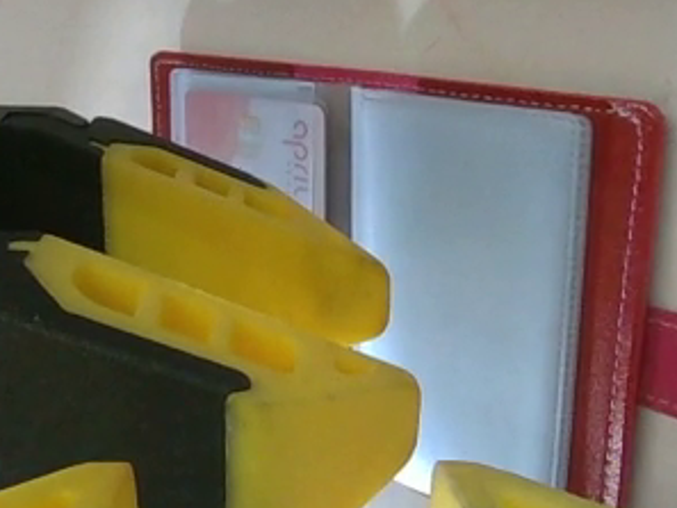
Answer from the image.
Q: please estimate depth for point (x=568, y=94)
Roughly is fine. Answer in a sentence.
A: In this image, the depth of point (x=568, y=94) is roughly 7 inches.
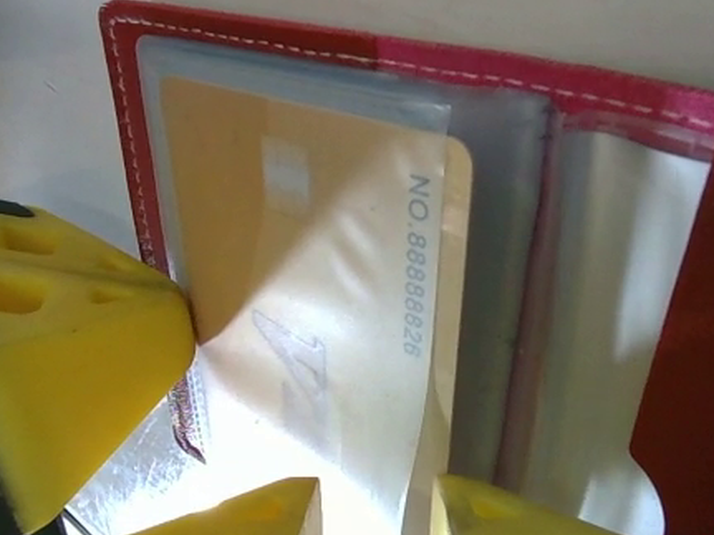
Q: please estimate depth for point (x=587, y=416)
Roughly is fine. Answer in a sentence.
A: In this image, the depth of point (x=587, y=416) is roughly 3 inches.
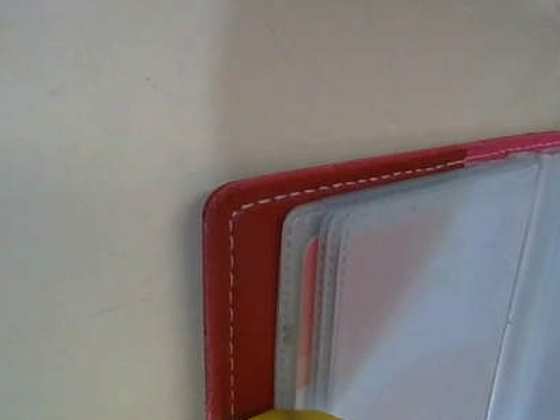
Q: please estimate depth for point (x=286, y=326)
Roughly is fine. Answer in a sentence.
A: In this image, the depth of point (x=286, y=326) is roughly 3 inches.
